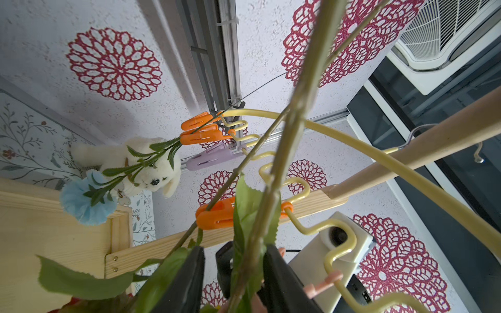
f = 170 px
Operator: If the camera image were flipped horizontally, on which side of the green flower stem at <331, 13> would the plush dog at <159, 176> appear, right or left?
Robot: Right.
Operator: Would denying that the plush dog at <159, 176> is to the left of the green flower stem at <331, 13> be a mistake?
Robot: Yes.
Operator: Moving the plush dog at <159, 176> and the green flower stem at <331, 13> only sideways so that one eclipses the other as seen from the camera, which gets eclipsed, the plush dog at <159, 176> or the green flower stem at <331, 13>?
Robot: The plush dog.
